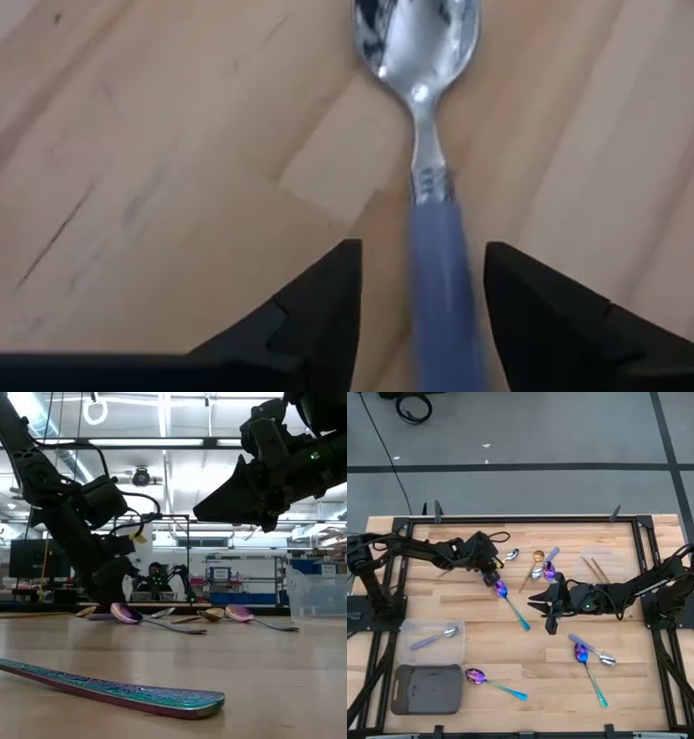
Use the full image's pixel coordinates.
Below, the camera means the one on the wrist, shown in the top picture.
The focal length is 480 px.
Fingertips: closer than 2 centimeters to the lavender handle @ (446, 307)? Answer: Yes
